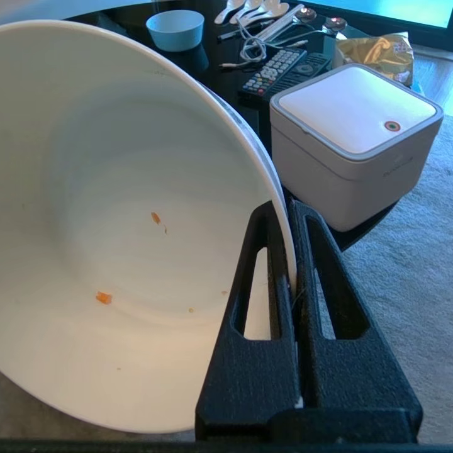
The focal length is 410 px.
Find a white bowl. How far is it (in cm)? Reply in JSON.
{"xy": [174, 26], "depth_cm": 87.4}
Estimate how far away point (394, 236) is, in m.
1.05
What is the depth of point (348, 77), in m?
0.49
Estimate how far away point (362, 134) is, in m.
0.41
